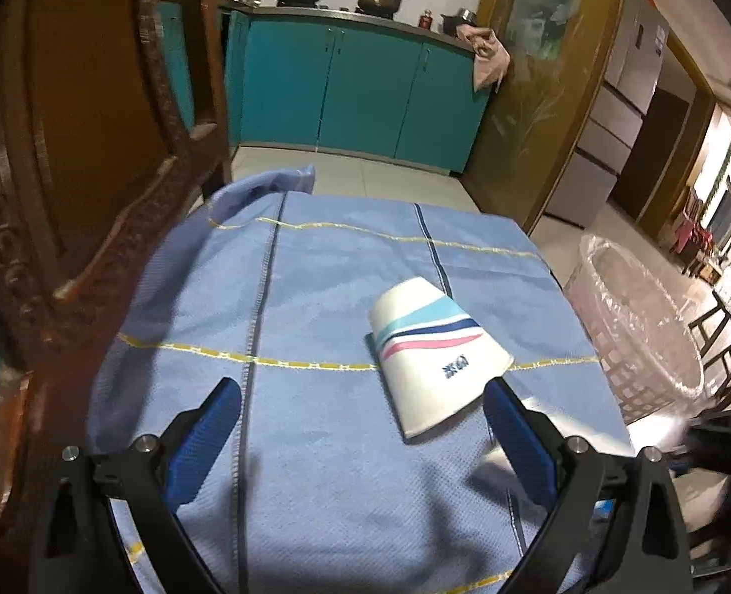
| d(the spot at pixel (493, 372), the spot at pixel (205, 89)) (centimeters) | 33.4 |
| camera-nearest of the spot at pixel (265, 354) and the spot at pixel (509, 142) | spot at pixel (265, 354) |
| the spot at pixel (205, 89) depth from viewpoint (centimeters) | 21.2 |
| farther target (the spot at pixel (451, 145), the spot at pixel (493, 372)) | spot at pixel (451, 145) |
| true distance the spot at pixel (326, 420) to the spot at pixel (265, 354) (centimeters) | 6.1 |
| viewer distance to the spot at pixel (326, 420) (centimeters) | 17.7 |
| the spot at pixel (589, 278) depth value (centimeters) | 27.0 |
